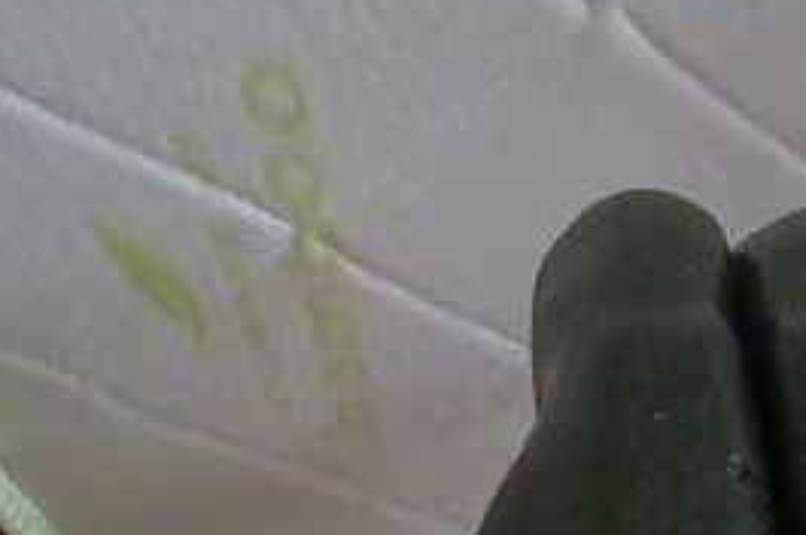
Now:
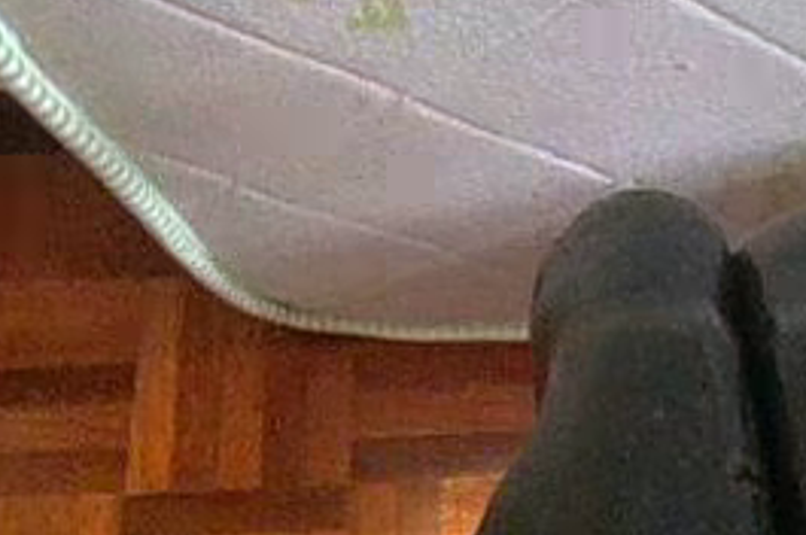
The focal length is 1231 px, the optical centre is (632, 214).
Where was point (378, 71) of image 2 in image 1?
[347, 473]
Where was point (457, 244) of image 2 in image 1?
out of view
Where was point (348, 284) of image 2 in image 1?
out of view
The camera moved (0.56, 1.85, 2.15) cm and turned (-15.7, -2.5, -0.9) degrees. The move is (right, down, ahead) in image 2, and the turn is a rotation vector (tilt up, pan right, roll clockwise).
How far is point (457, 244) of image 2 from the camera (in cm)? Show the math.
Match in image 1: out of view, so can't triangulate
Estimated depth ≈ 57.7 cm
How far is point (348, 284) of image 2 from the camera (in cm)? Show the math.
Match in image 1: out of view, so can't triangulate
Estimated depth ≈ 62.2 cm
